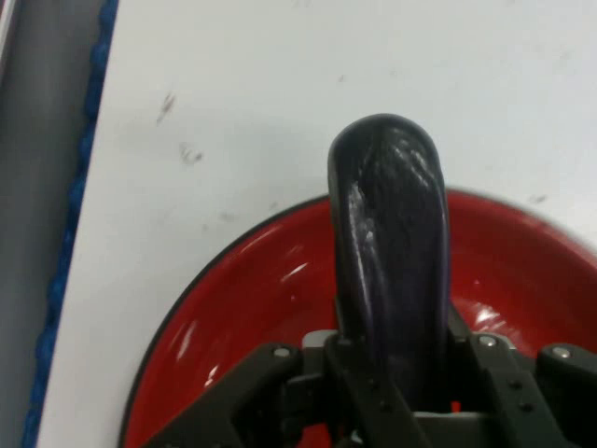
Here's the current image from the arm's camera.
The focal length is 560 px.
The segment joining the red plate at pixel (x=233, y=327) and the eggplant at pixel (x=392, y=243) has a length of 14.5cm.
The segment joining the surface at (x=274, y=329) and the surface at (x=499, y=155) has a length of 15.2cm.
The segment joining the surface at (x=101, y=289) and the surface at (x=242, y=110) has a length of 12.7cm.
